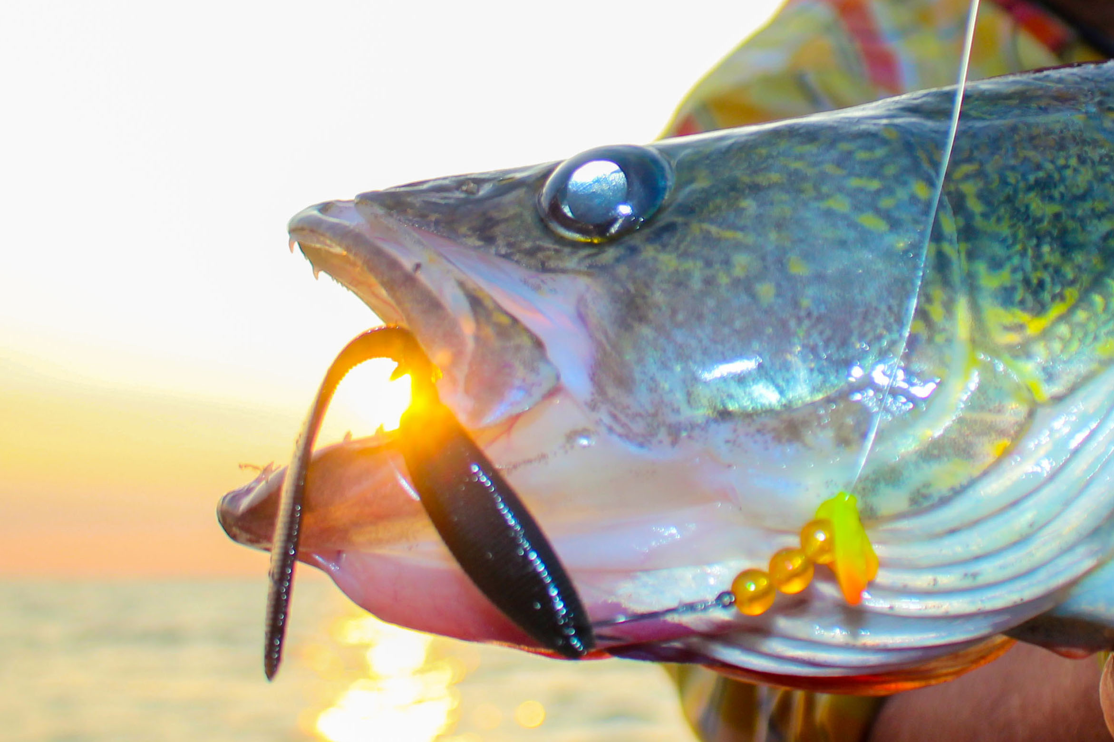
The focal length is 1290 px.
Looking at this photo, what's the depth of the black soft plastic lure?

around 18.5 cm

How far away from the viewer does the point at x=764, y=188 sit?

around 20.0 cm

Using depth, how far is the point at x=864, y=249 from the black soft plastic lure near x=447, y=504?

around 7.3 cm

